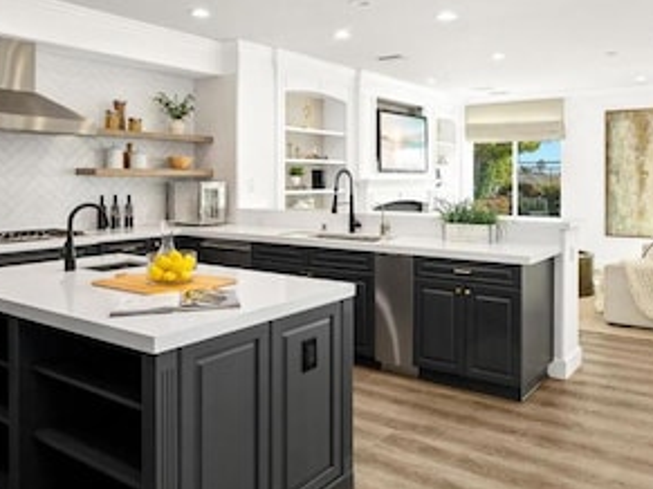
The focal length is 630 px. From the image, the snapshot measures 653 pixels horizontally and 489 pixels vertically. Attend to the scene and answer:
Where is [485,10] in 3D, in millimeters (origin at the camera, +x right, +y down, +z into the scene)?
(1274, -1865, 4702)

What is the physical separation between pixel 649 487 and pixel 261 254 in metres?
3.36

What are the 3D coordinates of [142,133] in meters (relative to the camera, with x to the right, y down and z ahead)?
(-1.58, -1.00, 5.67)

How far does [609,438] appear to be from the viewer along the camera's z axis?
10.7 feet

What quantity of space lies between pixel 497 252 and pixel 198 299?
2.15 metres

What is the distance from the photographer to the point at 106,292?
2.66 meters

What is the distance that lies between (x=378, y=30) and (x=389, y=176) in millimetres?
2873

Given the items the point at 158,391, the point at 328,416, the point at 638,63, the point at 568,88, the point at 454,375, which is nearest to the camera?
the point at 158,391

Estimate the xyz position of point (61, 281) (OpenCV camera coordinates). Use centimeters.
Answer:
(-115, 15, 295)

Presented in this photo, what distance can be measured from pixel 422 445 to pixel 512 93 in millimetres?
7217

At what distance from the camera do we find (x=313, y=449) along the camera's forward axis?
2.61 metres

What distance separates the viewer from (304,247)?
496 cm

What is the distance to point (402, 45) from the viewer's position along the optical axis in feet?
20.0

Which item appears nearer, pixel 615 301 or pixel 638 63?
pixel 615 301

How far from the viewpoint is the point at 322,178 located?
742 centimetres

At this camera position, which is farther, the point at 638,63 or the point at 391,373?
the point at 638,63

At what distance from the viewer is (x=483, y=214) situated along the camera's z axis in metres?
4.39

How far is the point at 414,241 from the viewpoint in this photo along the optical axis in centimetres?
460

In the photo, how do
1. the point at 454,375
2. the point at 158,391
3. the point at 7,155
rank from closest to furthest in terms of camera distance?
the point at 158,391 < the point at 454,375 < the point at 7,155

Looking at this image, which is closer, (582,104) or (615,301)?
(615,301)

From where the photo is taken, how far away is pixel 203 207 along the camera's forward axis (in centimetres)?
605

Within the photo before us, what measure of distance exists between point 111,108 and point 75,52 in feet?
2.18

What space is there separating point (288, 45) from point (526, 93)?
179 inches
